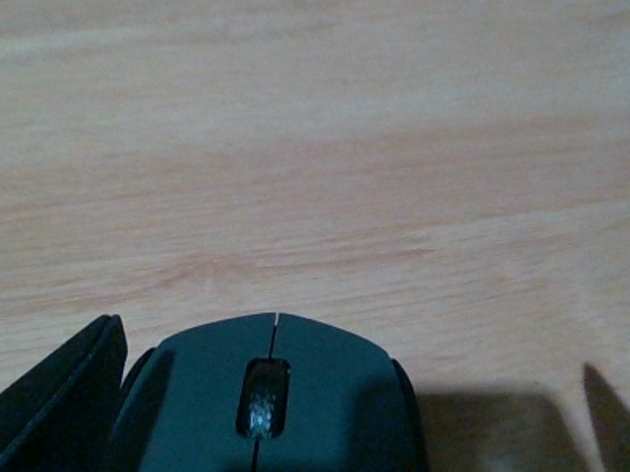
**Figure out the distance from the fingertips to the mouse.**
approx. 2.6 centimeters

